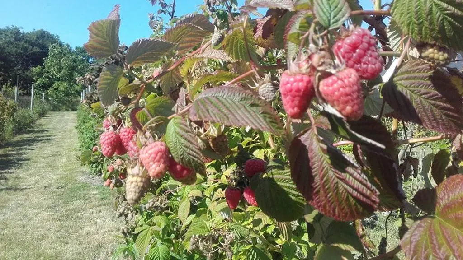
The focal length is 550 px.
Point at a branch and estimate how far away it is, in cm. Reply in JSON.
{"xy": [422, 140], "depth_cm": 39.3}
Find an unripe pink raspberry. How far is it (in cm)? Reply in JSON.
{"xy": [344, 93], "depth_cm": 25.7}
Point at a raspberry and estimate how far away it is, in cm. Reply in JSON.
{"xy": [360, 53], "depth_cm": 27.3}
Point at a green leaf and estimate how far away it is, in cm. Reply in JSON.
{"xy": [235, 109], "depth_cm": 30.8}
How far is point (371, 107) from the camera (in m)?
0.412
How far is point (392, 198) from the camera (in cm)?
33.6
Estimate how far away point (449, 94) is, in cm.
31.4
